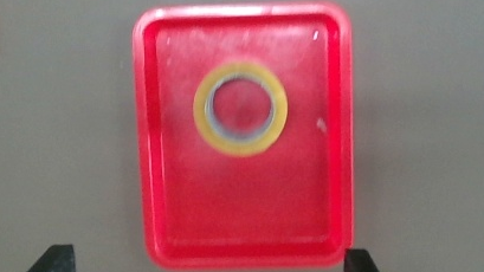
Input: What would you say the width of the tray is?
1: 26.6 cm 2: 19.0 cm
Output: 1
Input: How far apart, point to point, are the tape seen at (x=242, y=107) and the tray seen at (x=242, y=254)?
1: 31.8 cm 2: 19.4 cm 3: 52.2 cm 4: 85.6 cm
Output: 2
